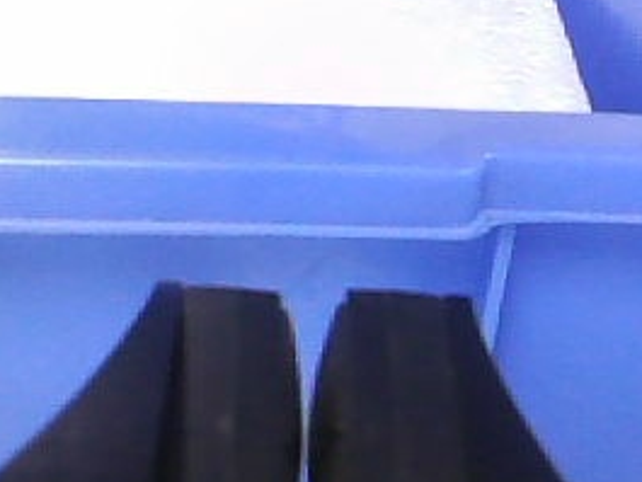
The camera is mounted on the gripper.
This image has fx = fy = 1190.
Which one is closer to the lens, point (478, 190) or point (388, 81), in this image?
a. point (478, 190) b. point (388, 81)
a
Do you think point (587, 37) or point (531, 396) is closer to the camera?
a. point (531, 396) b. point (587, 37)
a
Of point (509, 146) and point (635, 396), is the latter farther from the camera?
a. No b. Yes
b
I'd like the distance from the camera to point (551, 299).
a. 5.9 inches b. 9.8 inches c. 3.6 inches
b
